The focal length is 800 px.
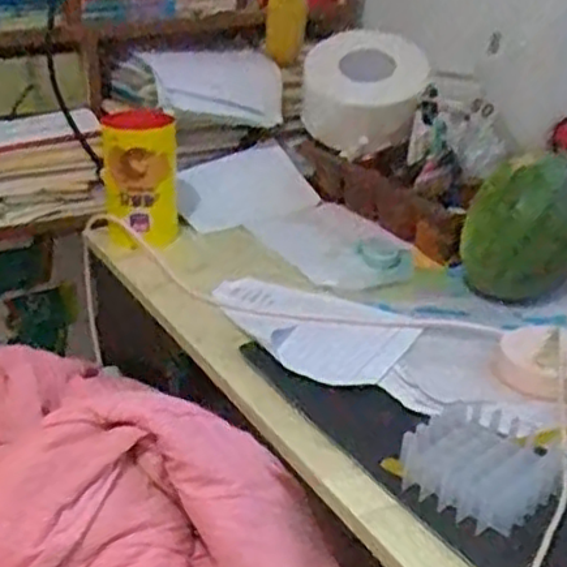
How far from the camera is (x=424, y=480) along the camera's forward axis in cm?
67.2

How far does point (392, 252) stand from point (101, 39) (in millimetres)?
600

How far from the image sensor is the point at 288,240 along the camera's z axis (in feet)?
4.153

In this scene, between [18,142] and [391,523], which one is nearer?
[391,523]

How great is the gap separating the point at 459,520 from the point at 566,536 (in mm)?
113

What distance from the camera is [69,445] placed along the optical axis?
2.018 ft

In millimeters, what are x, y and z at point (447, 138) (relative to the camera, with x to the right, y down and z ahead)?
(237, -208, 1259)

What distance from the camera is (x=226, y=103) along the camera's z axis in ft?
4.348

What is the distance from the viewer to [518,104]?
1.295m

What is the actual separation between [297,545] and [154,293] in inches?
17.91

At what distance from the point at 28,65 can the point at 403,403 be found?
877 millimetres

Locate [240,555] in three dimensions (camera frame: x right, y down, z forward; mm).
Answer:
(-33, 216, 617)

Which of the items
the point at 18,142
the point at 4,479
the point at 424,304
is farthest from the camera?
the point at 18,142

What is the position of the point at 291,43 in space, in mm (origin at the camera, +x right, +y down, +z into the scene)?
(8, -400, 1432)

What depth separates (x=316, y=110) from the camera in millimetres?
1354

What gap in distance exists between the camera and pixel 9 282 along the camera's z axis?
1.406 meters

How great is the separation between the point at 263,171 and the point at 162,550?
2.948 ft

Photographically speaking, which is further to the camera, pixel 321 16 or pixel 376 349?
pixel 321 16

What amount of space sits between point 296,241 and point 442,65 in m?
0.361

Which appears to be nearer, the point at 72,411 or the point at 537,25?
the point at 72,411

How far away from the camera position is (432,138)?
1.275 meters

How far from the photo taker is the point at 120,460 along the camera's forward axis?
62.6 cm

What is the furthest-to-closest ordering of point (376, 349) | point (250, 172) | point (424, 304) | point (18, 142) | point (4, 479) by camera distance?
point (250, 172) → point (18, 142) → point (424, 304) → point (376, 349) → point (4, 479)
